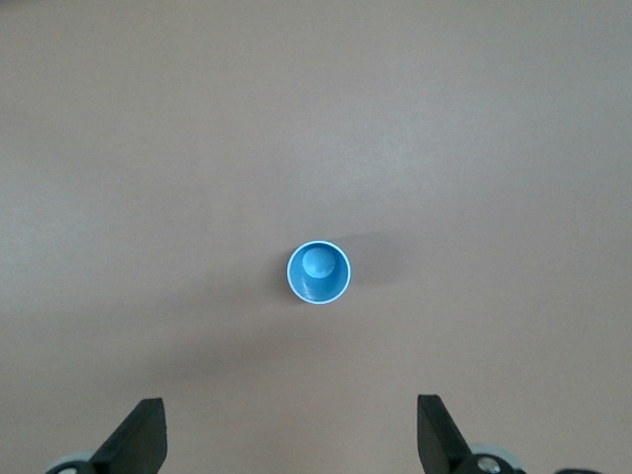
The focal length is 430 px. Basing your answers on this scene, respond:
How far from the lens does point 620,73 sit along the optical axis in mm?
594

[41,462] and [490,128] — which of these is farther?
[41,462]

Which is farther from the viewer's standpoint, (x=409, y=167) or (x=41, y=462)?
(x=41, y=462)

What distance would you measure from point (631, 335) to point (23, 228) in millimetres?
922

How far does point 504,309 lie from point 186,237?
1.587 ft

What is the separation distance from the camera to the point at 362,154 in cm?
61.4

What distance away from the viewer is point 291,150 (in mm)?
616

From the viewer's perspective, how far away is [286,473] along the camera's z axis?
2.169 ft

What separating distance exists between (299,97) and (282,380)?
1.375 feet

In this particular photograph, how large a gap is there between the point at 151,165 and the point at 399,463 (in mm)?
588

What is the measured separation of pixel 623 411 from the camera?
2.087 feet

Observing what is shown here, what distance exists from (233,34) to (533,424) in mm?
728

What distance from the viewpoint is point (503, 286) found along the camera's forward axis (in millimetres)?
625

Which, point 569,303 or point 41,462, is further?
point 41,462

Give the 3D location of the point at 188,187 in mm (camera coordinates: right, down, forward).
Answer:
(-185, -72, 625)

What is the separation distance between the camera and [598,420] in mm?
638

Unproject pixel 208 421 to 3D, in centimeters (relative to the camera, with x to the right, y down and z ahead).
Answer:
(-16.8, 28.7, 65.7)

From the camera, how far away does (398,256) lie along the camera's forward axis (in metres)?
0.63

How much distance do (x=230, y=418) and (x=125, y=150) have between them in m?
0.43

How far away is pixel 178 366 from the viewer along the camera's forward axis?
65.0cm

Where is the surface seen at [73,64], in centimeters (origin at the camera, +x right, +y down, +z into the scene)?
(-34.6, -24.6, 61.4)
